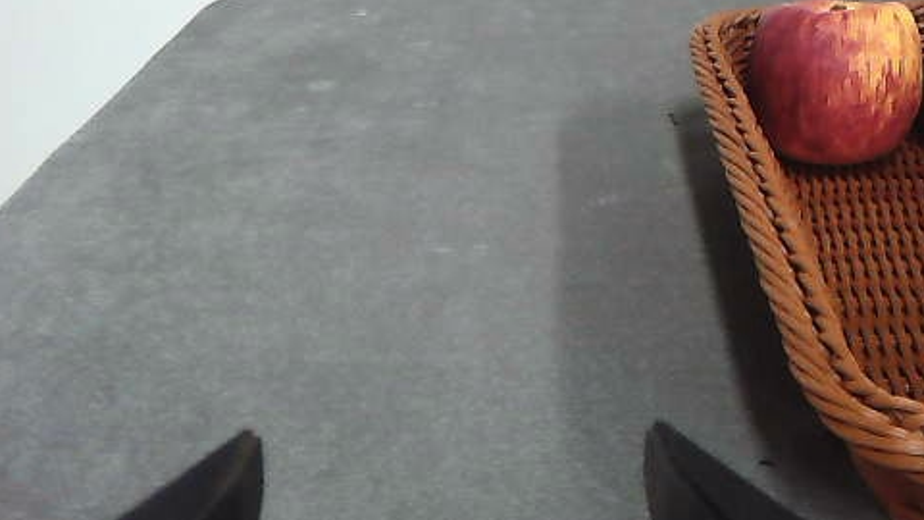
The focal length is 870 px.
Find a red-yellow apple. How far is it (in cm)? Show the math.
Position in the image: (834, 91)
Edge pixels: (835, 0), (835, 162)
Apparent span = 162 - 0 = 162 px
True span ≈ 6.7 cm
Distance from the camera = focal length × true span / apparent span = 870 × 6.7 / 162 = 36.0 cm
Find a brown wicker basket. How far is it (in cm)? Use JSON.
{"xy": [869, 251], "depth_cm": 33.5}
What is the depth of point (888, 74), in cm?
35.2
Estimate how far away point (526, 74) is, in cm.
54.0
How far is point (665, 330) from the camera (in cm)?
32.2
